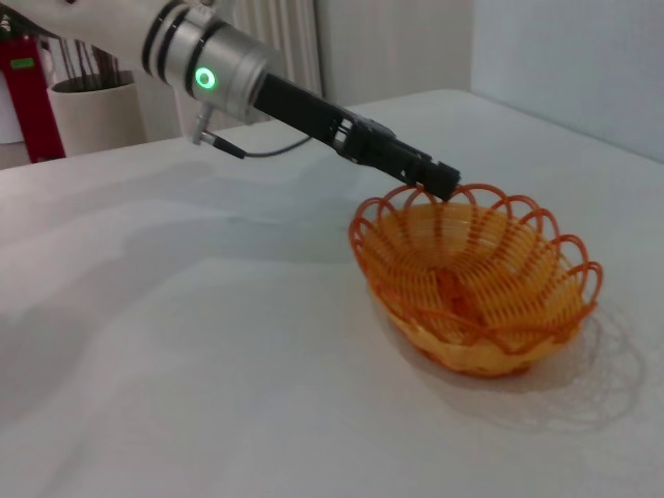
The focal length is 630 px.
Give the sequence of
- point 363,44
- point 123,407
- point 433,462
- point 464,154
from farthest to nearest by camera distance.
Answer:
point 363,44 > point 464,154 > point 123,407 > point 433,462

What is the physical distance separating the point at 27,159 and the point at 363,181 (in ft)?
8.475

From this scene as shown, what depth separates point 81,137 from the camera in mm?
1982

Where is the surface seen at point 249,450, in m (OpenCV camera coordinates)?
(-0.042, 0.094, 0.295)

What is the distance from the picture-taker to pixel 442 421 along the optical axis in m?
0.301

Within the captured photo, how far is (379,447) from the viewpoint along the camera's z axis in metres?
0.290

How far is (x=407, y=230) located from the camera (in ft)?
1.406

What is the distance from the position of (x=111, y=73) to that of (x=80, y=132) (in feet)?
0.961

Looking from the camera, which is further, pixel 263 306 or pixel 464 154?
pixel 464 154

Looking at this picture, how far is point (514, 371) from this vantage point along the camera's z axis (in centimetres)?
32.8

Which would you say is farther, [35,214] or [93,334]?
[35,214]

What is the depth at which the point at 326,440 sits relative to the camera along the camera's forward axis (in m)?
0.296

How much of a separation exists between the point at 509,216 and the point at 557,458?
7.07 inches

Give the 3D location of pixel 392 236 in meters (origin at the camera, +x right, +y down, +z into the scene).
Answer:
(0.036, -0.009, 0.421)

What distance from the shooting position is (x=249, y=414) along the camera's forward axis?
12.45 inches

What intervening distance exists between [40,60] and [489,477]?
2.797 meters

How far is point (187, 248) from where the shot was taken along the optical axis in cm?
49.0

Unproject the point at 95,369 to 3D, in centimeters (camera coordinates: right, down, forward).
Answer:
(-13.8, 6.8, 36.0)

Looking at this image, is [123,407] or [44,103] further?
[44,103]

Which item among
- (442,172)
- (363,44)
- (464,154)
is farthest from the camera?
(363,44)

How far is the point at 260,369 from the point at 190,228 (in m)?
0.209

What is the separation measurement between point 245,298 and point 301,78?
4.662 feet

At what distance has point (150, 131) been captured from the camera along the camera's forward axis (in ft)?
6.443
